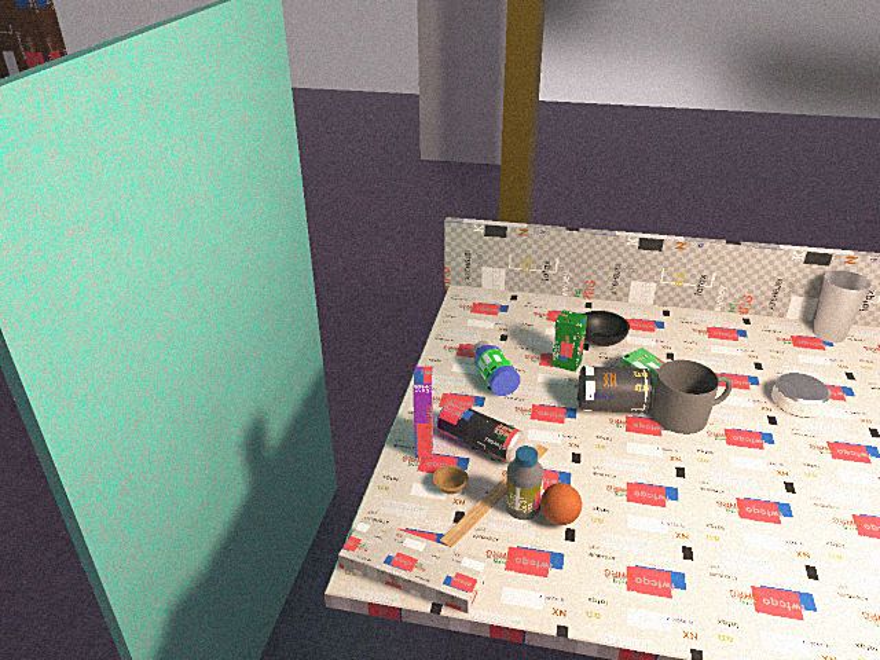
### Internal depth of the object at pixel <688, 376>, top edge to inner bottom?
0.079 m.

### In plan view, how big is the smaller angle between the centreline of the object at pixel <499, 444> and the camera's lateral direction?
35 deg.

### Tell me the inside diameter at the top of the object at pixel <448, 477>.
0.042 m.

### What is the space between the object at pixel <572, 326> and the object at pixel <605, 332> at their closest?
0.035 m.

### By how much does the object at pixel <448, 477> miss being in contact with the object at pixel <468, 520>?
0.030 m.

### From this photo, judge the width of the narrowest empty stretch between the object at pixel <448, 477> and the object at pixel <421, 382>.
0.039 m.

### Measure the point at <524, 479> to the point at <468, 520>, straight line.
0.104 m.

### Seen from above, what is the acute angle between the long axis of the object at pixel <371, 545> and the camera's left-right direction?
23 deg.

